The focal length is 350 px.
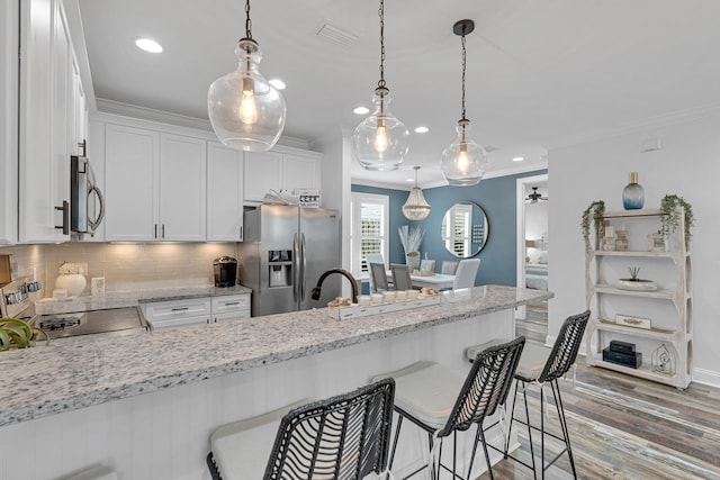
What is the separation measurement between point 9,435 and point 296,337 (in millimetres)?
730

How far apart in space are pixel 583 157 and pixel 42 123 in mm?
4570

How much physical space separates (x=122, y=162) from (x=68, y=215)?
67.7 inches

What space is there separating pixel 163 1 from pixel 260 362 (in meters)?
1.87

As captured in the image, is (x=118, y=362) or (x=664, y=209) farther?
(x=664, y=209)

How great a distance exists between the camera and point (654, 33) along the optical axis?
2.02 meters

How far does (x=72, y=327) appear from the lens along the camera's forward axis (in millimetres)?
2027

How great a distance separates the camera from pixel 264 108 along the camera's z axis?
1.40 meters

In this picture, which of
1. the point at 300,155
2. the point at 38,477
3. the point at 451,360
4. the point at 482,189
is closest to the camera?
the point at 38,477

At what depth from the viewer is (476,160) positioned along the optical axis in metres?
2.19

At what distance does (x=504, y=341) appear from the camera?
217 centimetres

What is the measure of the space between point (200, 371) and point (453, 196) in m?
6.43

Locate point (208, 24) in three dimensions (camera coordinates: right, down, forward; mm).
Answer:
(-842, -1202, 1945)

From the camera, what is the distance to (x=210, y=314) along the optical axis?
10.2ft

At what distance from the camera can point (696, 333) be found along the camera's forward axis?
128 inches

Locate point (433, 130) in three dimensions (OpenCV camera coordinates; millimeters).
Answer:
(802, -1188, 3805)

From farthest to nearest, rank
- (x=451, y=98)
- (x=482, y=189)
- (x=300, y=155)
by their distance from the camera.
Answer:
(x=482, y=189) → (x=300, y=155) → (x=451, y=98)

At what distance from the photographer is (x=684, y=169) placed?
3311 mm

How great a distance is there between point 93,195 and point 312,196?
1944 millimetres

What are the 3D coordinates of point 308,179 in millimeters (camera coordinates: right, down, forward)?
(-579, -687, 3953)

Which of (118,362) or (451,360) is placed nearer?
(118,362)

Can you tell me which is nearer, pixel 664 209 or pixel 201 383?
pixel 201 383

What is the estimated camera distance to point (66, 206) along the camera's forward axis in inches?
58.2
